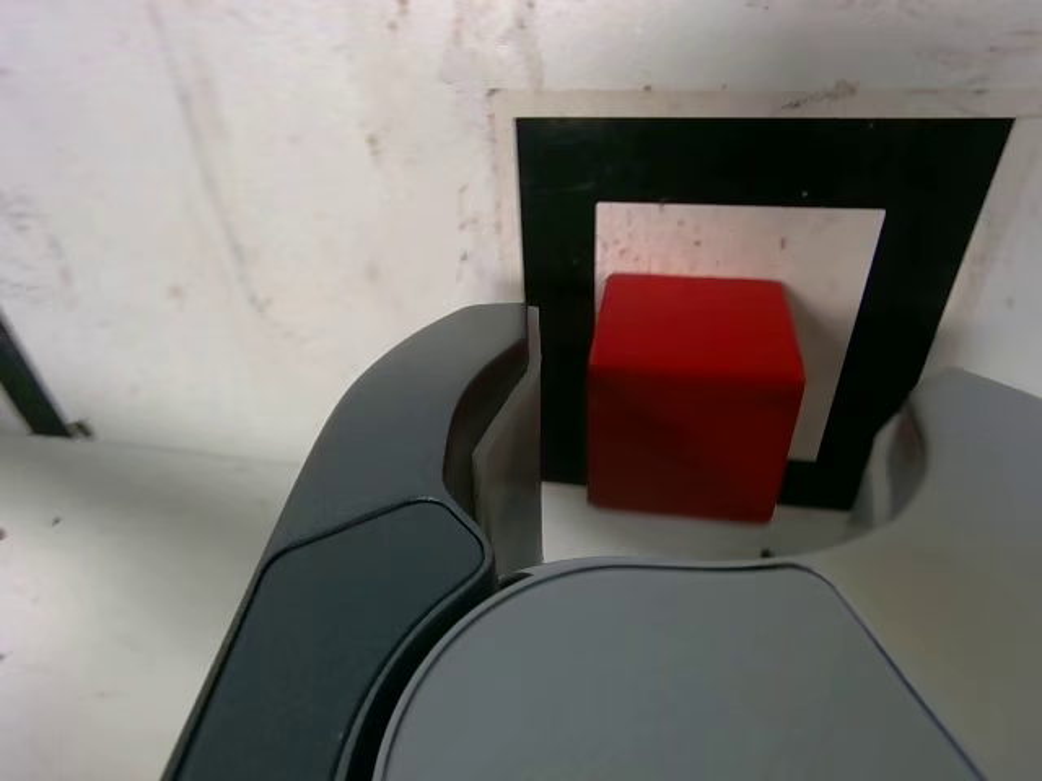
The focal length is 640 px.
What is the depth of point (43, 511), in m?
0.264
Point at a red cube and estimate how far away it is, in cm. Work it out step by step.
Location: (696, 396)
Edge pixels: (588, 388), (799, 404)
Span in pixels = sqrt((799 - 588)^2 + (404 - 388)^2) = 212 px
True span ≈ 4.0 cm
Depth = focal length * true span / span in pixels = 640 * 4.0 / 212 = 12.1 cm
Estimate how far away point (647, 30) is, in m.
0.123
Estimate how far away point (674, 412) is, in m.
0.124
